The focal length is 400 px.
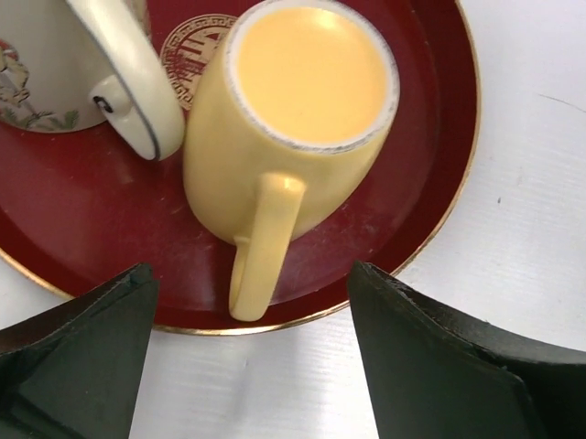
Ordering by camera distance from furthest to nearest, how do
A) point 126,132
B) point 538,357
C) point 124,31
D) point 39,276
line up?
point 126,132
point 39,276
point 124,31
point 538,357

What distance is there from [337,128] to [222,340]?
12.7 cm

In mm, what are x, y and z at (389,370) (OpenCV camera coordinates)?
(26, 41, 110)

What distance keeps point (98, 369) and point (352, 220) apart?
16.4 centimetres

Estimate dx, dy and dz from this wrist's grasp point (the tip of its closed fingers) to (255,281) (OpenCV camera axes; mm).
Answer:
(-1, 4, 4)

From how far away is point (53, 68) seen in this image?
0.152 metres

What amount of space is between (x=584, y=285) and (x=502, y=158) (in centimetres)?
9.4

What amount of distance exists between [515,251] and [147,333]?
0.224 metres

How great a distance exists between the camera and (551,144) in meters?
0.281

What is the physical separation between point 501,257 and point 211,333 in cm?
18.2

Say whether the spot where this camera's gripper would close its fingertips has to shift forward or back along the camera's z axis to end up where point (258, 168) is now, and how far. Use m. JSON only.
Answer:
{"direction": "back", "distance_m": 0.022}

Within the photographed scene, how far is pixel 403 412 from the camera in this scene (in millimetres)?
100

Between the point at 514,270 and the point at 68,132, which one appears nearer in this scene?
the point at 68,132

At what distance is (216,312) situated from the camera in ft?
0.645

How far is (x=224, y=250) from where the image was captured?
0.678 ft

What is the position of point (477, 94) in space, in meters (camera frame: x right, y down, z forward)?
(0.107, -0.073, 0.240)

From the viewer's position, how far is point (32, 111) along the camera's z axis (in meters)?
0.174

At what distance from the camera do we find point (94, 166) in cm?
20.0

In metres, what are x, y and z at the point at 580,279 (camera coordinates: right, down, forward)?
(0.179, 0.038, 0.262)

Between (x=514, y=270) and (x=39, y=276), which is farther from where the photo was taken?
(x=514, y=270)

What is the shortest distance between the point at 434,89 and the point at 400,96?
26 mm

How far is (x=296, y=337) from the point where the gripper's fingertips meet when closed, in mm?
75

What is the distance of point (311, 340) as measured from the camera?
21.0cm

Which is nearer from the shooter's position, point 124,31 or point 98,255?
point 124,31

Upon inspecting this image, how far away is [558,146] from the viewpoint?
282mm

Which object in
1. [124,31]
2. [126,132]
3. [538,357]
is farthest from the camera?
[126,132]

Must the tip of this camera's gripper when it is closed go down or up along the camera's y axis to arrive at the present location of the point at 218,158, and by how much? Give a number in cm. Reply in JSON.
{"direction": "up", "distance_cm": 4.0}
